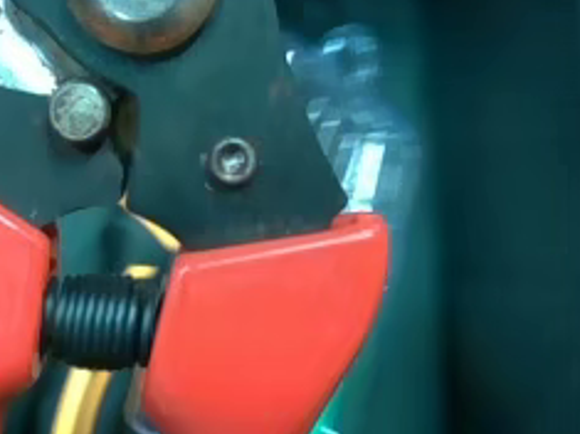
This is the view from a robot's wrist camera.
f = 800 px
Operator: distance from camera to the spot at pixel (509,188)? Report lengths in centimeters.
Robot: 23.5 centimeters
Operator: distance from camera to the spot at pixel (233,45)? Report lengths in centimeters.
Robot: 7.7 centimeters
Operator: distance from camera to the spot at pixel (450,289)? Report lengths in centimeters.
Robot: 26.6 centimeters
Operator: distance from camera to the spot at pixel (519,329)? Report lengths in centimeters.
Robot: 23.7 centimeters
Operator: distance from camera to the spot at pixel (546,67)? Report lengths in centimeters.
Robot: 21.8 centimeters
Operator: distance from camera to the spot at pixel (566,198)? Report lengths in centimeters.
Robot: 21.6 centimeters
